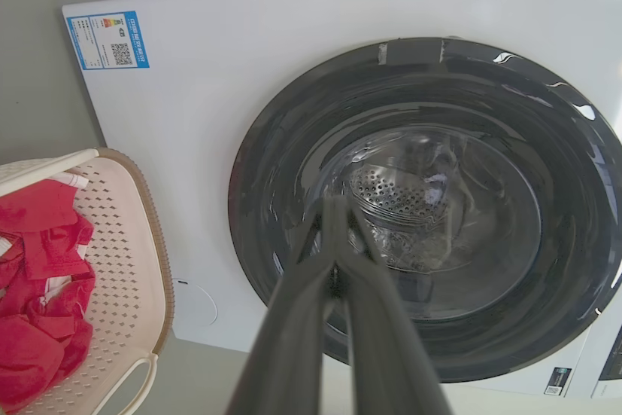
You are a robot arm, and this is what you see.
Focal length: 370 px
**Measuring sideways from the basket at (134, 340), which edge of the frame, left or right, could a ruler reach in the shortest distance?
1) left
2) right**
1)

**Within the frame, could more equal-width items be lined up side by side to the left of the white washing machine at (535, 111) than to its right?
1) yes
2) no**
1)

